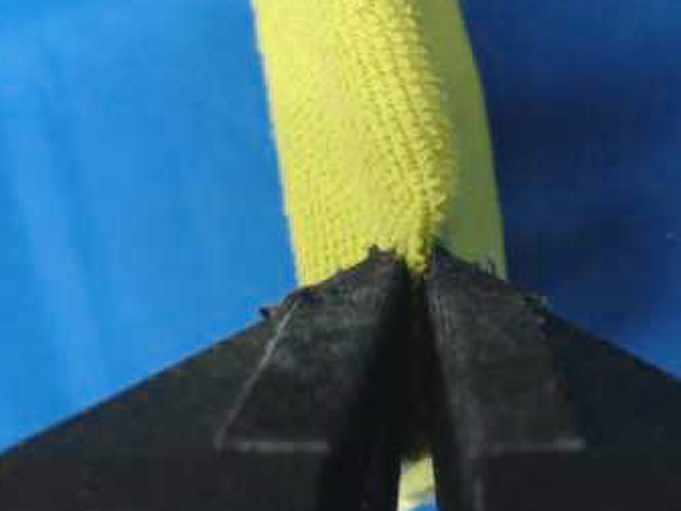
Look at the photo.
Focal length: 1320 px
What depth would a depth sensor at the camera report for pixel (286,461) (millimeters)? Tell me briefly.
The z-distance from the camera to pixel (286,461) is 87mm.
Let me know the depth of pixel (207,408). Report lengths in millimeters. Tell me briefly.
Pixel (207,408) has a depth from the camera of 98mm.
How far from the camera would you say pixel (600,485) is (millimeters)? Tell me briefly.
Pixel (600,485) is at a depth of 81mm.
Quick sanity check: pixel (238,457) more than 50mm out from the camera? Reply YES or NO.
YES
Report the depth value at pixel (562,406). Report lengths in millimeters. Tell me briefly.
Along the camera's viewing axis, pixel (562,406) is 95mm out.
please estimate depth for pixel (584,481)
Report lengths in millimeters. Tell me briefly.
The distance from the camera to pixel (584,481) is 81mm.
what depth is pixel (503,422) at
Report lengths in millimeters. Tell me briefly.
The image puts pixel (503,422) at a depth of 93mm.
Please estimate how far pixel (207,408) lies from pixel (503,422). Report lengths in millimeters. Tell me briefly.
Between pixel (207,408) and pixel (503,422), the distance is 22mm.
